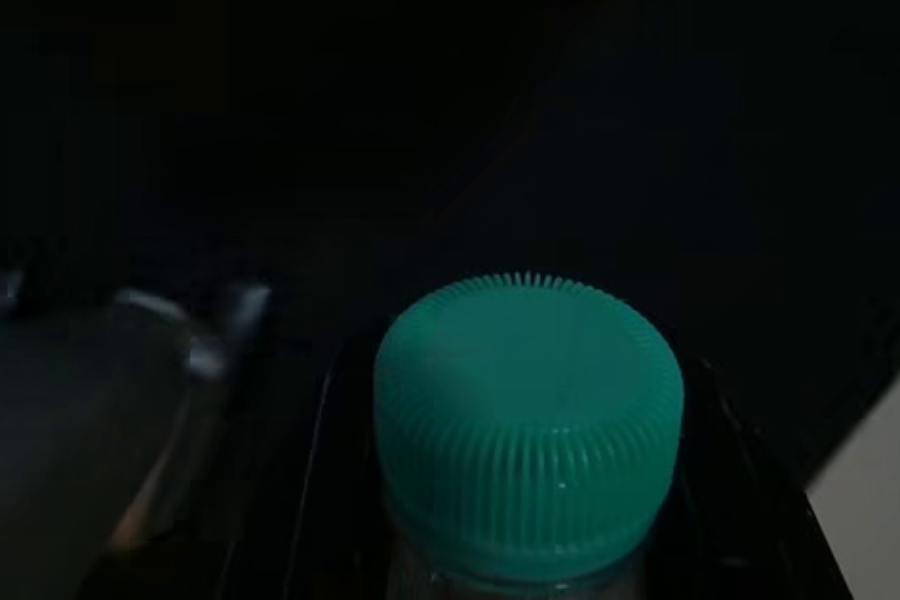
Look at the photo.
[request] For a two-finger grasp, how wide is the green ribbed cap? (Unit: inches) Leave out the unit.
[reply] 1.1
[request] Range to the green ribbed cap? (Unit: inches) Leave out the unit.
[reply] 2.6
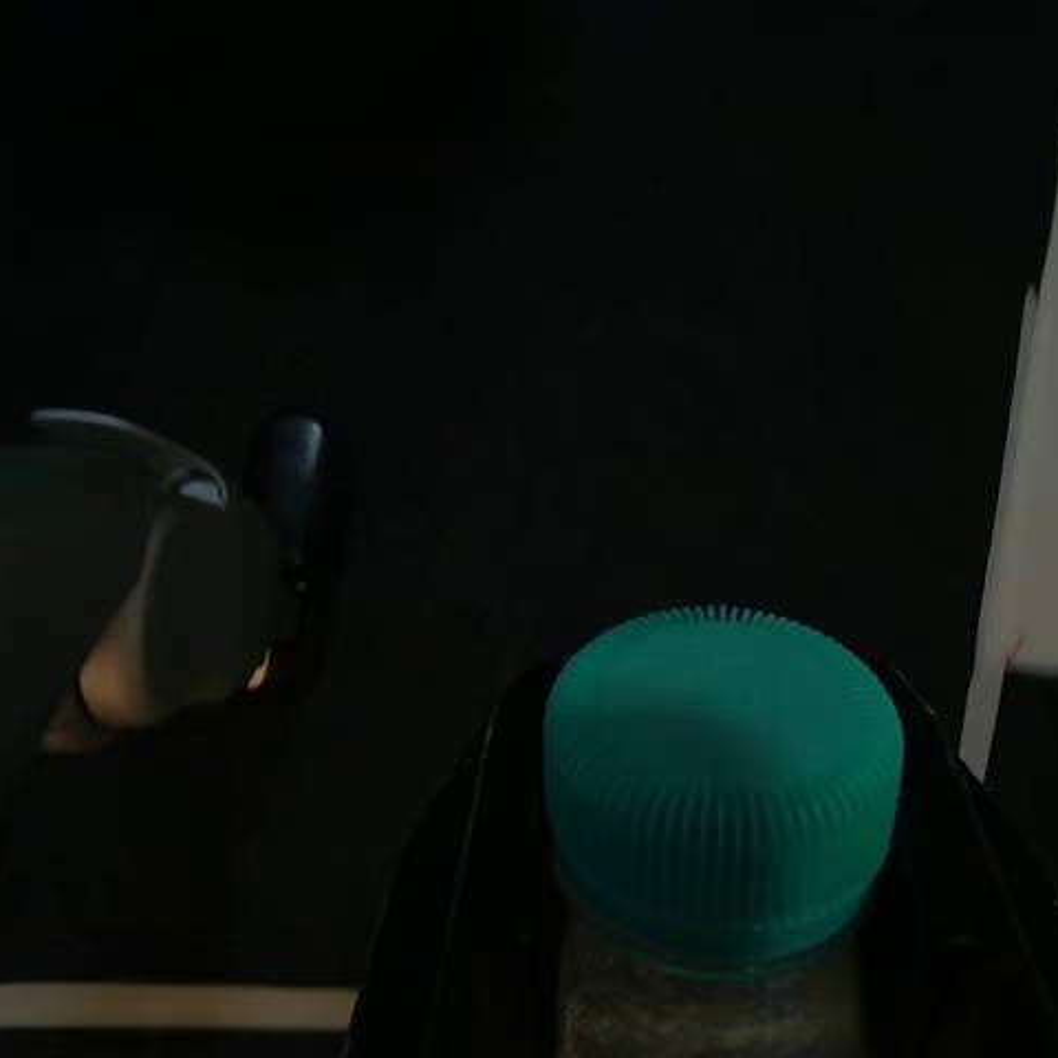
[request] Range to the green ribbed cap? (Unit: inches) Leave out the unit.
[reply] 2.6
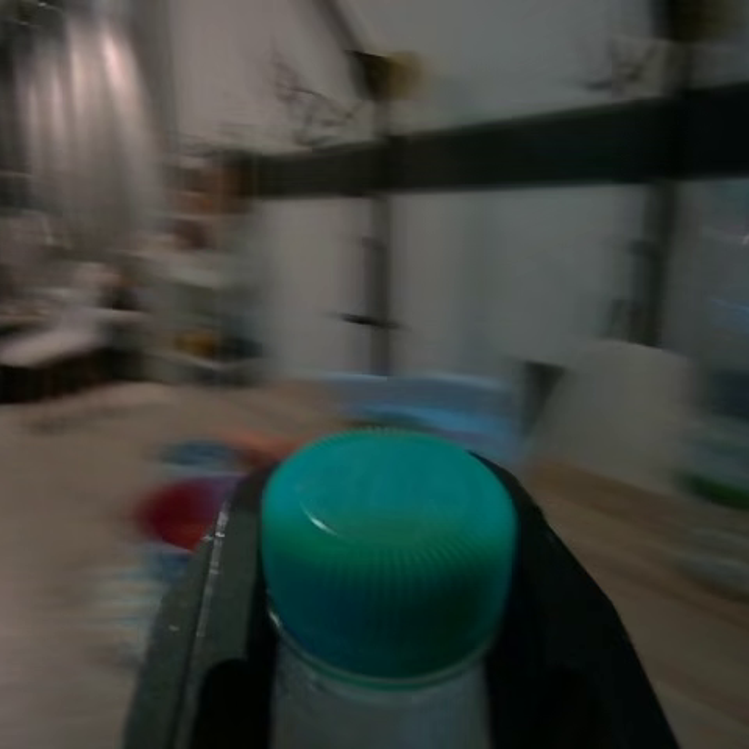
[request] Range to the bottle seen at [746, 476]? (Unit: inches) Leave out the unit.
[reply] 16.7
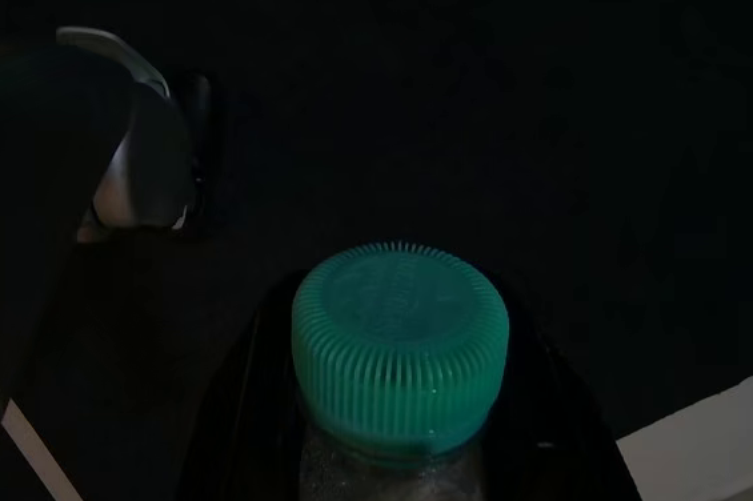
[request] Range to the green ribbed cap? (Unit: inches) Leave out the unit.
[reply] 2.6
